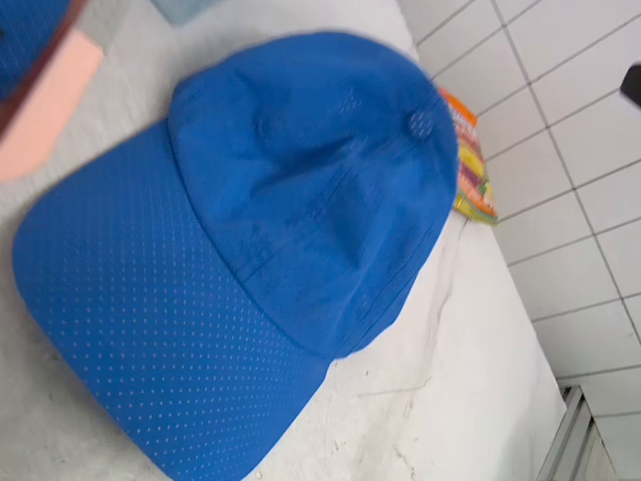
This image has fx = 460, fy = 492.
I need to know which is nearer the camera, point (574, 169) or point (264, 322). Format: JSON
Answer: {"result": "point (264, 322)"}
I need to know which is nearer the camera, point (618, 116) or point (248, 313). Format: JSON
Answer: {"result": "point (248, 313)"}
I need to know which is nearer the camera, point (559, 139) or point (338, 6). Format: JSON
Answer: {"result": "point (338, 6)"}
distance camera point (218, 119)
Use centimeters. Format: JSON
Answer: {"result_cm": 24.0}
I'm wondering how far point (248, 313) is from point (218, 119). Use centimeters. Format: JSON
Answer: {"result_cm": 9.7}
